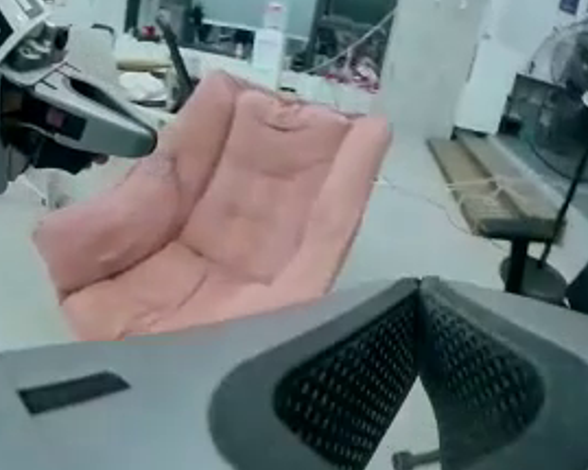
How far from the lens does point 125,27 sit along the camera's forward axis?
383.5 cm

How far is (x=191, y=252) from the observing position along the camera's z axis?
1.00 metres

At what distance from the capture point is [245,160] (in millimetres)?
1020

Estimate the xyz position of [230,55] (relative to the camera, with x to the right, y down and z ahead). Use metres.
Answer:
(-0.899, -2.088, 3.826)

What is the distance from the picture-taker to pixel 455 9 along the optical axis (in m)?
2.46

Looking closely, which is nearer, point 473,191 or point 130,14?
point 473,191

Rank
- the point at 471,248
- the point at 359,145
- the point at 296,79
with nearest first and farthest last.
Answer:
the point at 359,145, the point at 471,248, the point at 296,79

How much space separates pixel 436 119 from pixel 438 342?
361.3 cm

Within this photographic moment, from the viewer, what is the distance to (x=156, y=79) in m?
1.99

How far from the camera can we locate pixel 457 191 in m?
2.25

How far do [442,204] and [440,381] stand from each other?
2353mm

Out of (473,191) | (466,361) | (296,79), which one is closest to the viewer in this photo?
(466,361)

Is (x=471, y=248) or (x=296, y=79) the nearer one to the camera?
(x=471, y=248)

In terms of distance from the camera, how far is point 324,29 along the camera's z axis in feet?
11.35

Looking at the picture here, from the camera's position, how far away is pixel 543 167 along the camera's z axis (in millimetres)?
2311

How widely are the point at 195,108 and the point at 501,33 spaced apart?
11.396 ft

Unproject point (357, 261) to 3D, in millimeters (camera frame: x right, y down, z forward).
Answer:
(310, 139, 1718)

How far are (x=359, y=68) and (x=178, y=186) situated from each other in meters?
3.28

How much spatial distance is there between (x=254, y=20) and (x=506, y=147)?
3.29 meters

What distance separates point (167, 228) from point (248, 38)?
11.600 ft

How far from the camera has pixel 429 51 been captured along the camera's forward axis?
9.119ft

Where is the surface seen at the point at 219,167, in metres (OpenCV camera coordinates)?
(-0.230, -0.195, 1.046)

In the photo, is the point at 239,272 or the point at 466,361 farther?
the point at 239,272
